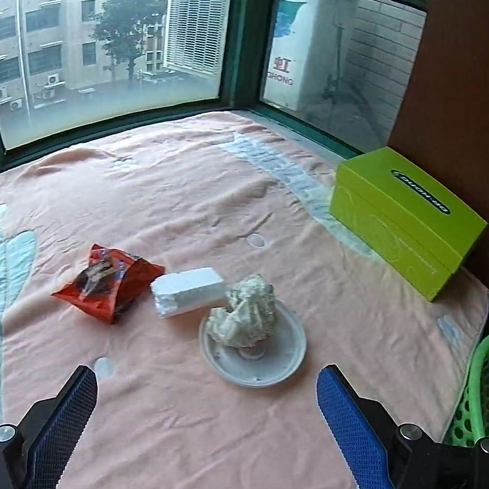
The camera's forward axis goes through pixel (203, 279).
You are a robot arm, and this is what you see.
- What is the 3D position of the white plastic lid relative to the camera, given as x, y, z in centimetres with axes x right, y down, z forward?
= (5.8, 6.9, 27.2)
